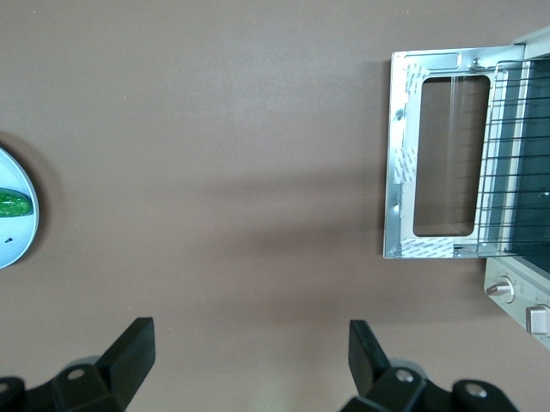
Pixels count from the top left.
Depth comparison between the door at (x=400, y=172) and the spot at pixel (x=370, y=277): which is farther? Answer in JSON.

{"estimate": "spot at pixel (x=370, y=277)"}

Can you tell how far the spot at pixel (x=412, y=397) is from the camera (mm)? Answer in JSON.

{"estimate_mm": 85}

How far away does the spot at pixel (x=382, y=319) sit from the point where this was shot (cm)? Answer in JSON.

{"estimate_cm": 55.5}

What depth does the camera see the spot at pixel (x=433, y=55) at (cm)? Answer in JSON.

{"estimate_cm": 42.0}

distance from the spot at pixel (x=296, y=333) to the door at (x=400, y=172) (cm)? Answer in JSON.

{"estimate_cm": 31.7}

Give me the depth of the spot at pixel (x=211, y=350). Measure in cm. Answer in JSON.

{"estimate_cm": 57.8}

